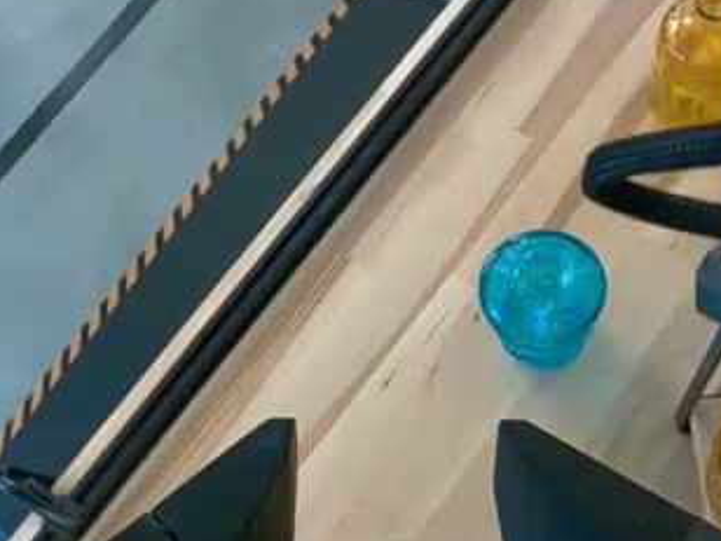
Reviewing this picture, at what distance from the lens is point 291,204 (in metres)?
0.571

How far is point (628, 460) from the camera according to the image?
1.482 ft

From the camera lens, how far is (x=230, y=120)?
1.770 meters

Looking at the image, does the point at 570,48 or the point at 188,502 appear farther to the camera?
the point at 570,48

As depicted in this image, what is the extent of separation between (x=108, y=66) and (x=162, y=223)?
0.519 metres

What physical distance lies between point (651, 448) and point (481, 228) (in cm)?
18.4

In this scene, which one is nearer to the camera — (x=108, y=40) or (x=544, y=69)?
(x=544, y=69)

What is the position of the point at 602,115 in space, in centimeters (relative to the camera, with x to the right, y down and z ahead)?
(17.2, -10.9, 55.3)

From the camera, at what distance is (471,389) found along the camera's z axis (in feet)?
1.614

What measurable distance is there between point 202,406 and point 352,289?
13.5 centimetres

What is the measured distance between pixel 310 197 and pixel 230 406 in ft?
0.536

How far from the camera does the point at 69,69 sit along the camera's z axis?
197.3cm

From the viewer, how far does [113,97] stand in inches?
74.43

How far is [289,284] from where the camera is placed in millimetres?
555

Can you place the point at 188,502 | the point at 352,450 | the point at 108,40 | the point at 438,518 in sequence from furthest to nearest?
the point at 108,40 > the point at 352,450 > the point at 438,518 > the point at 188,502

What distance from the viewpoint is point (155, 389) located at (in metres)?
0.533

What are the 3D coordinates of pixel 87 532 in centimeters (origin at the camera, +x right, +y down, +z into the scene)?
(-19.1, 18.3, 51.1)

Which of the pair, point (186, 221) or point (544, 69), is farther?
point (186, 221)

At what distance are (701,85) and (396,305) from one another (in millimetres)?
238

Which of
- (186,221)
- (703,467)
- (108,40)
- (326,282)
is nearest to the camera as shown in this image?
(703,467)

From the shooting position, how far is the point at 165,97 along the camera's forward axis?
72.78 inches

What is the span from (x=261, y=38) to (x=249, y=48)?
3.6 centimetres

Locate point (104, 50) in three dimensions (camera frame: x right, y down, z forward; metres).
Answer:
(-0.662, -0.564, 1.970)
